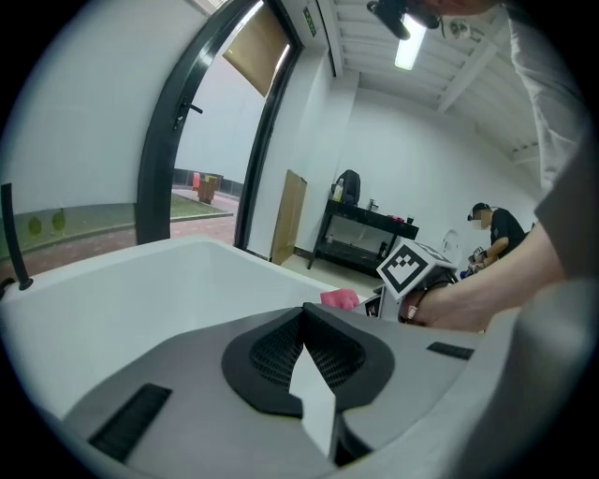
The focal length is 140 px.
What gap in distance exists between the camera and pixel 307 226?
1.742 meters

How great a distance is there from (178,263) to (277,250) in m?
1.028

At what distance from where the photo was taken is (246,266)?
392 millimetres

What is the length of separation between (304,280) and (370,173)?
1736 mm

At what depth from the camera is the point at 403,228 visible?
3.884 ft

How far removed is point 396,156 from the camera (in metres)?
1.442

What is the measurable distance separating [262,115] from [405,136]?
177.6 centimetres

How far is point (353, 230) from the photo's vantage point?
1.663 meters

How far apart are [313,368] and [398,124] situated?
249.7cm

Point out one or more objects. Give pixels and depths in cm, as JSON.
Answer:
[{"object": "cloth", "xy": [340, 299], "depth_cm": 25.7}]

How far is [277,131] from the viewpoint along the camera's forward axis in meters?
1.078

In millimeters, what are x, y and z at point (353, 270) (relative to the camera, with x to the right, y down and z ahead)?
(684, 400, 1717)

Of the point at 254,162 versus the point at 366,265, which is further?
the point at 366,265

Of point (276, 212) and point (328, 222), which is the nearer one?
point (276, 212)

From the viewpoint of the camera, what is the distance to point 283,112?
1.029 meters

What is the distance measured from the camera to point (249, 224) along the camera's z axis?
128.3 cm

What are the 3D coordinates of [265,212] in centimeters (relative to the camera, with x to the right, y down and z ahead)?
(-30.6, -24.0, 124.1)

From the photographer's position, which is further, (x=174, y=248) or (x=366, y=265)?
(x=366, y=265)
